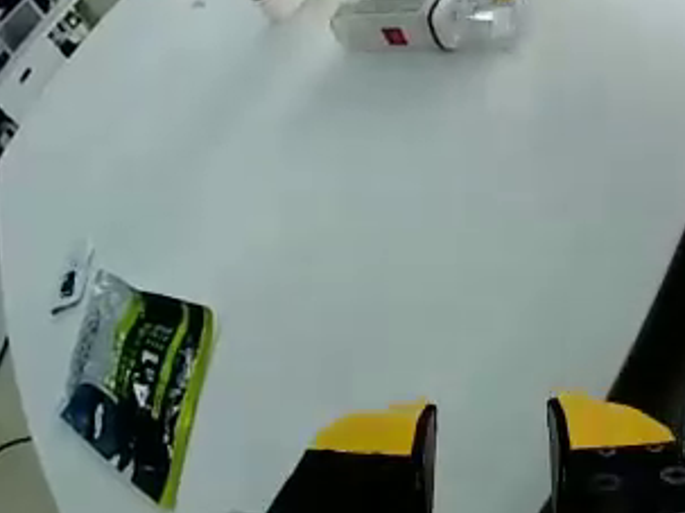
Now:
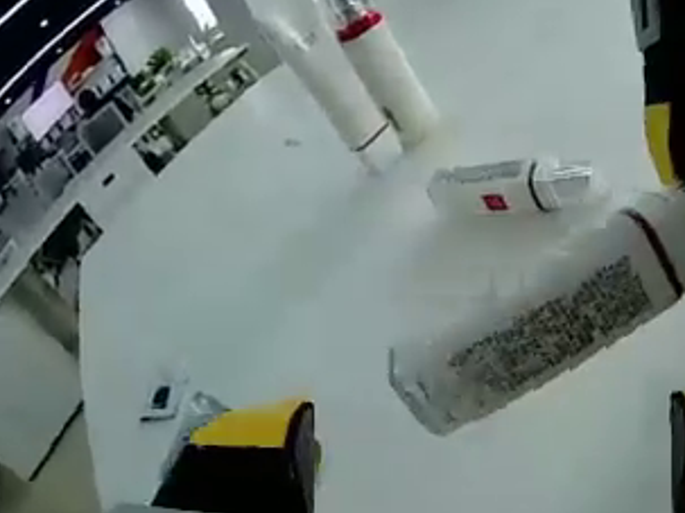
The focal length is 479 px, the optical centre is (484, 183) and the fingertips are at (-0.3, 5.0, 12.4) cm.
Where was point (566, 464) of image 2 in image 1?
[468, 319]
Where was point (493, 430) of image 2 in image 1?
[392, 281]
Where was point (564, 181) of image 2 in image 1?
[466, 21]
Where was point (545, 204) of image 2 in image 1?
[446, 44]
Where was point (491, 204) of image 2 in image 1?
[391, 38]
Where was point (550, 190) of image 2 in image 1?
[451, 31]
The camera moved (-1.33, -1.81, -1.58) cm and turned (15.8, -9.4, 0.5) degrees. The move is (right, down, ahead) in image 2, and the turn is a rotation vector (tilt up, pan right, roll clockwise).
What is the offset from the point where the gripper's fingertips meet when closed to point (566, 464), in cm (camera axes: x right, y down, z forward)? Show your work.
Match in image 1: (468, 319)
Lens distortion: too large to triangulate
Depth ≈ 17.8 cm
Right of the camera ≈ 3.5 cm
Down from the camera ≈ 12.0 cm
Offset = (right, down, depth) - fingertips = (3.5, 12.0, 17.8) - (-0.3, 5.0, 12.4) = (3.8, 7.0, 5.4) cm
Between the fingers? no
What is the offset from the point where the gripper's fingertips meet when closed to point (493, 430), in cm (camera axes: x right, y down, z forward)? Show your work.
Match in image 1: (392, 281)
Lens distortion: too large to triangulate
Depth ≈ 20.5 cm
Right of the camera ≈ 0.5 cm
Down from the camera ≈ 11.7 cm
Offset = (right, down, depth) - fingertips = (0.5, 11.7, 20.5) - (-0.3, 5.0, 12.4) = (0.8, 6.7, 8.1) cm
Between the fingers? no
